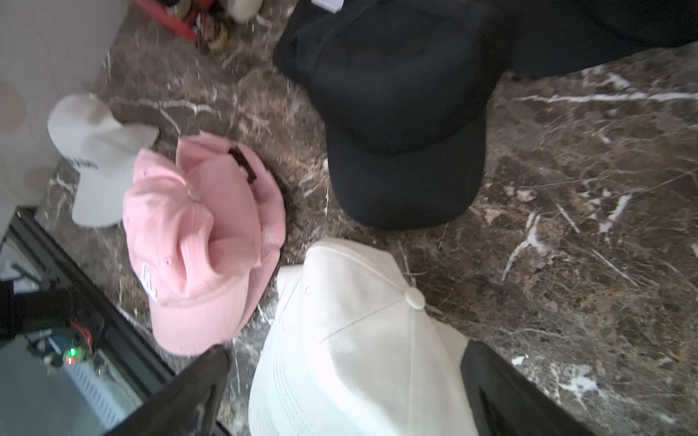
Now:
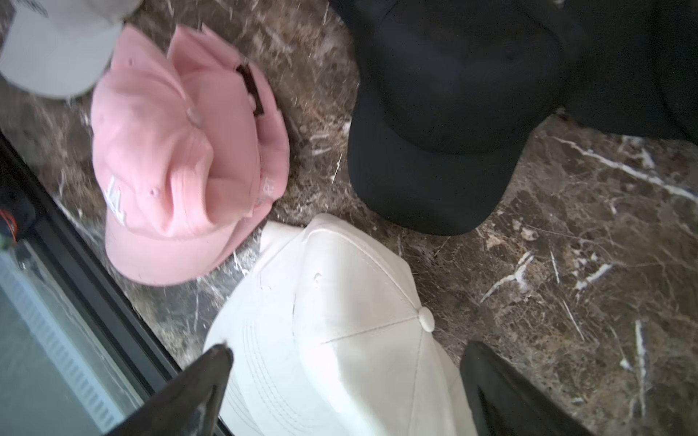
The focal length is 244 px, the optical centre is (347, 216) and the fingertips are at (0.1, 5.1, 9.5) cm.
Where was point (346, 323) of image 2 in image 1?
[334, 320]
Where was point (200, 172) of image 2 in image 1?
[202, 235]
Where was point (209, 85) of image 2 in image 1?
[207, 170]
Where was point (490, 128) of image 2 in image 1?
[438, 113]
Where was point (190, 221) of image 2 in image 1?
[200, 277]
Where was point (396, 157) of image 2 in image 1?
[370, 170]
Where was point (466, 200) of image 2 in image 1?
[448, 184]
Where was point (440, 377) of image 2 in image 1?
[439, 350]
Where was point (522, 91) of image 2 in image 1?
[447, 71]
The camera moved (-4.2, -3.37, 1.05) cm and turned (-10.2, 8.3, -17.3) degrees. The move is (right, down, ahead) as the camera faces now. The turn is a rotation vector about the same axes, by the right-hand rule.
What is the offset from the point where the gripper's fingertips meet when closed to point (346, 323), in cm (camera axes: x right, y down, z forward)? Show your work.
Match in image 1: (334, 320)
Lens distortion: small
Corrected for the turn = (334, 320) rotated by (10.2, -8.3, 17.3) degrees = (277, 261)
Disparity in x = 277 − 346 = -69 px
Pixels from centre = 277 − 347 = -70 px
Depth = (focal length × move right − pixels from centre × move ahead) / disparity = (244 × (-4.2) − (-70) × 1.05) / (-69) = (-1024.8 − (-73.5)) / (-69) = -951.3 / (-69) = 13.8 cm
Right of the camera ≈ -0.1 cm
Down from the camera ≈ 5.6 cm
From the fingertips = (right, down, depth) − fingertips = (-0.1, 5.6, 13.8) − (0.1, 5.1, 9.5) = (-0.2, 0.5, 4.3) cm
Would the fingertips close on that exact spot? no
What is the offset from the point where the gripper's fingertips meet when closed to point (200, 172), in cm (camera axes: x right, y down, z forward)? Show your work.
Match in image 1: (202, 235)
Lens distortion: small
Corrected for the turn = (202, 235) rotated by (10.2, -8.3, 17.3) degrees = (154, 136)
Disparity in x = 154 − 200 = -46 px
Pixels from centre = 154 − 347 = -193 px
Depth = (focal length × move right − pixels from centre × move ahead) / disparity = (244 × (-4.2) − (-193) × 1.05) / (-46) = (-1024.8 − (-202.65)) / (-46) = -822.15 / (-46) = 17.9 cm
Right of the camera ≈ -10.9 cm
Down from the camera ≈ -3.0 cm
From the fingertips = (right, down, depth) − fingertips = (-10.9, -3.0, 17.9) − (0.1, 5.1, 9.5) = (-11.0, -8.1, 8.4) cm
Would the fingertips close on that exact spot? no
